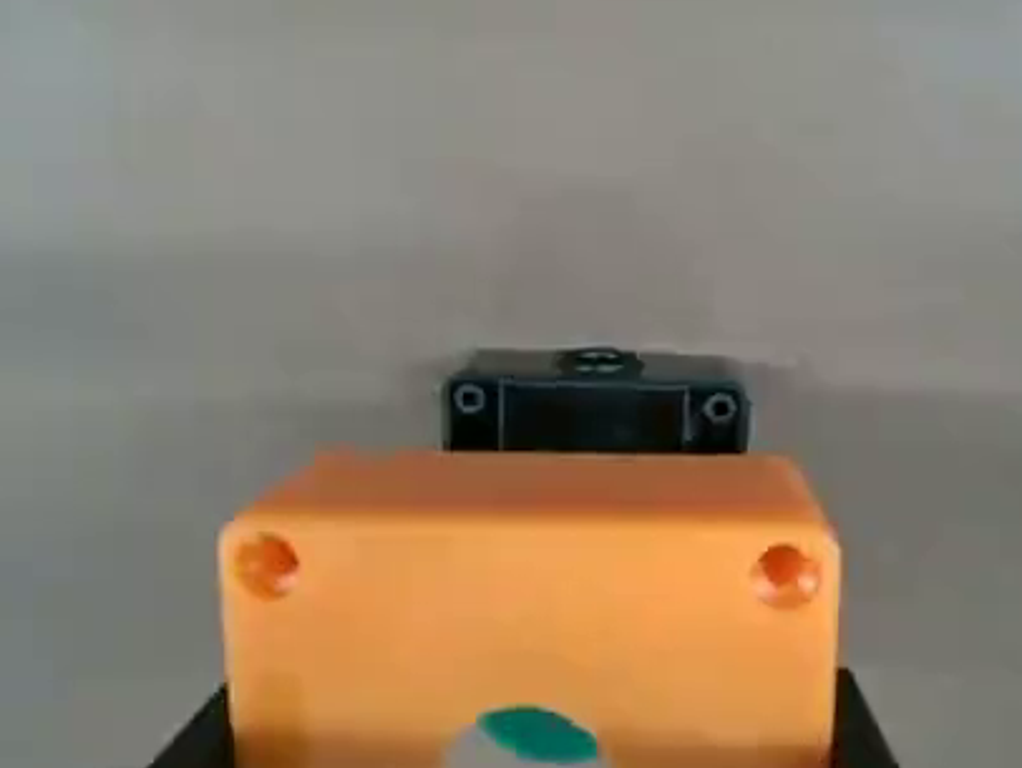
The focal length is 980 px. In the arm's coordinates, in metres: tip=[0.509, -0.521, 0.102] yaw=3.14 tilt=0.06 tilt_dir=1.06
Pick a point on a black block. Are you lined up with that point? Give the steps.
Black block: pixel (595, 404)
Spot straight below the gripper: (549, 690)
Offset right in the image ≈ 0.004 m
Offset up in the image ≈ 0.032 m
Image right, in the arm's axes = (cos(yaw), sin(yaw)) = (cos(3.14), sin(3.14)) = (-1.000, 0.002)
Image up, in the arm's axes = (-sin(yaw), cos(yaw)) = (-0.002, -1.000)
Move = offset right × image right + offset up × image up = 0.004 × (-1.000, 0.002) + 0.032 × (-0.002, -1.000) = (-0.004, -0.032) m
New position = tip + move = (0.509, -0.521) + (-0.004, -0.032) = (0.505, -0.553) m
Distance to move = √((-0.004)² + (-0.032)²) = 0.032 m
Lined up (within 0.02 m)? 0.032 ≥ 0.02, so no
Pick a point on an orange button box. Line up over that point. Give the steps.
Orange button box: pixel (527, 703)
Spot straight below the gripper: (549, 690)
Offset right in the image ≈ 0.001 m
Offset up in the image ≈ 0.016 m
Image right, in the arm's axes = (cos(yaw), sin(yaw)) = (cos(3.14), sin(3.14)) = (-1.000, 0.002)
Image up, in the arm's axes = (-sin(yaw), cos(yaw)) = (-0.002, -1.000)
Move = offset right × image right + offset up × image up = 0.001 × (-1.000, 0.002) + 0.016 × (-0.002, -1.000) = (-0.001, -0.016) m
New position = tip + move = (0.509, -0.521) + (-0.001, -0.016) = (0.508, -0.537) m
Distance to move = √((-0.001)² + (-0.016)²) = 0.016 m
Lined up to begin with (within 0.02 m)? 0.016 < 0.02, so yes
